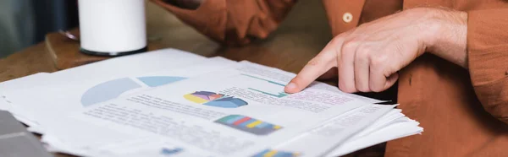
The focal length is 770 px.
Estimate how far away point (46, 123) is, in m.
0.764
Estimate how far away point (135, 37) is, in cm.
107.4
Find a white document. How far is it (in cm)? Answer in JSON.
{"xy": [96, 91], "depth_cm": 87.1}
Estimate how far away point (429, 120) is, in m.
1.014
